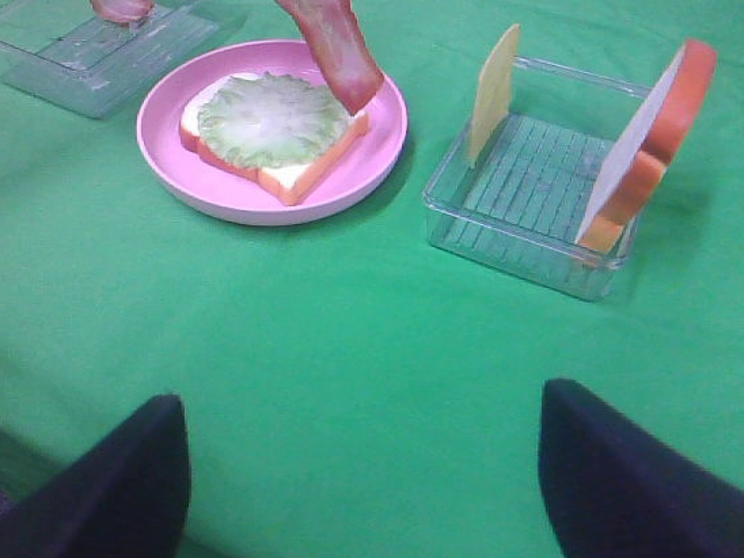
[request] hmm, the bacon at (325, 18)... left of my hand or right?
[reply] left
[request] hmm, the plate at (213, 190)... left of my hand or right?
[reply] left
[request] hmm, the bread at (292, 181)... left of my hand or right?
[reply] left
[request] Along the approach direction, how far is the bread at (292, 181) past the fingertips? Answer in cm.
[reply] 37.2 centimetres
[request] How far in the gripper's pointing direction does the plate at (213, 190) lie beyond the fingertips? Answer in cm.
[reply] 38.4 centimetres
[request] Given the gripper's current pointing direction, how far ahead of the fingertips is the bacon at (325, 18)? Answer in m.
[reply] 0.361 metres
